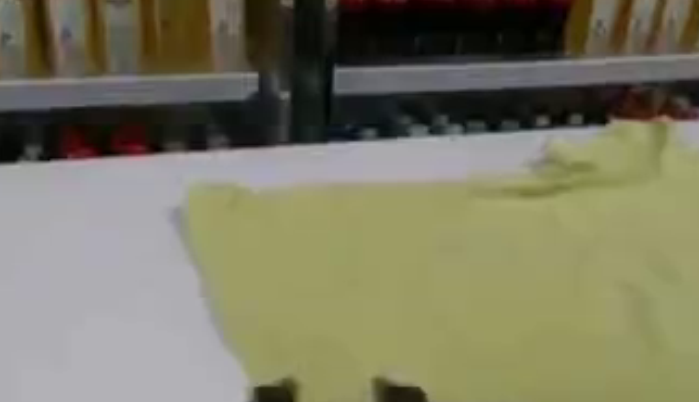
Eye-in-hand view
Where along the depth axis is the spot at pixel (252, 359), counting from the camera?
Options: 31.0 cm | 142.0 cm | 66.3 cm | 14.5 cm
Answer:
31.0 cm
Where along the depth axis is the spot at pixel (320, 313), counting from the camera?
Options: 164.4 cm | 75.6 cm | 34.8 cm
Answer:
34.8 cm
Where along the depth axis is the spot at pixel (213, 77), counting from the camera?
Options: 215.2 cm | 102.0 cm | 453.7 cm | 956.7 cm
Answer:
102.0 cm
Where along the depth axis is the spot at pixel (242, 1), counting from the camera?
Options: 102.6 cm | 202.7 cm | 73.0 cm | 144.2 cm
Answer:
102.6 cm
Where along the depth axis is the spot at pixel (194, 120), counting from the camera?
Options: 123.5 cm | 217.4 cm | 382.7 cm
Answer:
123.5 cm
Where along the depth axis is the spot at pixel (140, 240), counting from the camera?
Options: 40.6 cm | 19.7 cm
Answer:
40.6 cm
